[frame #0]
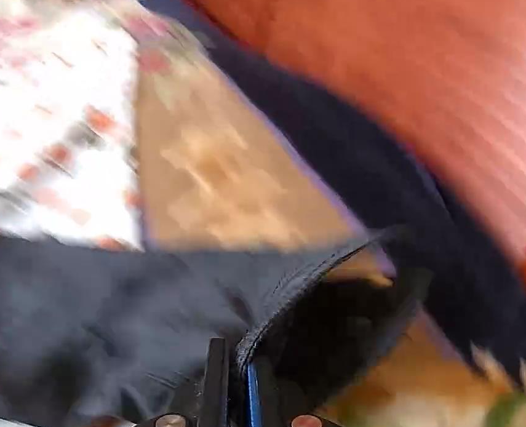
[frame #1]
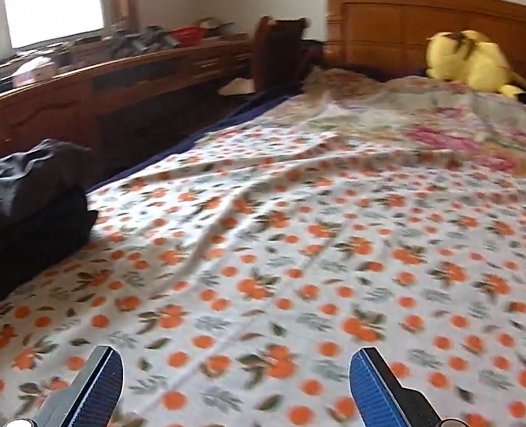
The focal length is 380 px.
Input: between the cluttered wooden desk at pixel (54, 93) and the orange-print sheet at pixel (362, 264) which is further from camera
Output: It's the cluttered wooden desk.
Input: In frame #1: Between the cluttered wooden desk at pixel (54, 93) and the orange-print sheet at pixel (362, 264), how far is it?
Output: Looks like 989 millimetres.
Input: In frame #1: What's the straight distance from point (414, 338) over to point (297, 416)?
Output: Somewhere around 135 millimetres.
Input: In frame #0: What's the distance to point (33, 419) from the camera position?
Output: It's roughly 143 millimetres from the lens.
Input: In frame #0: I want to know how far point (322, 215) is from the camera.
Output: Roughly 279 millimetres.
